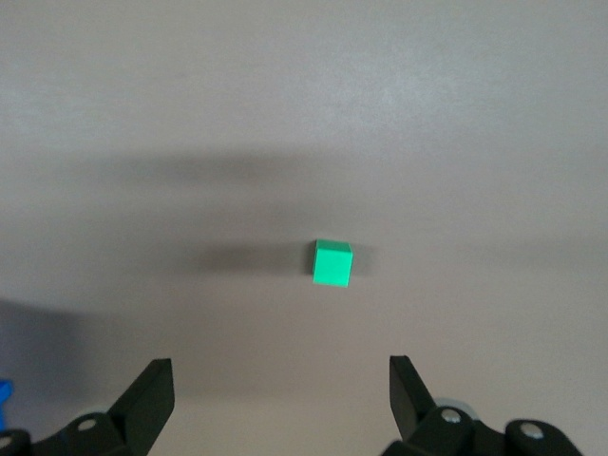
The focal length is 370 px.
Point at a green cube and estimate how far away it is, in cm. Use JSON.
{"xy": [332, 256], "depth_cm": 36.2}
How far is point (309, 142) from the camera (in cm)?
35.9
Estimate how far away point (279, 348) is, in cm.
42.5
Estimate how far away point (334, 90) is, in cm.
34.4
